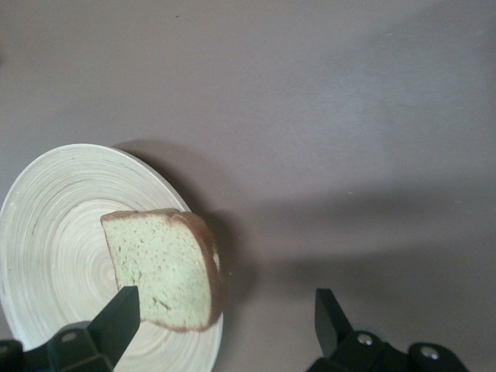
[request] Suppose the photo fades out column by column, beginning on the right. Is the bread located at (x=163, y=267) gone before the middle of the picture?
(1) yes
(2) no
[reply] (2) no
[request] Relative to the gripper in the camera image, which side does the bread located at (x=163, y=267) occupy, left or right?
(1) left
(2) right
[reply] (1) left
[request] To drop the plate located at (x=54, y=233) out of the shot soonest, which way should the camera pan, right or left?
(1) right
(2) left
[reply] (1) right
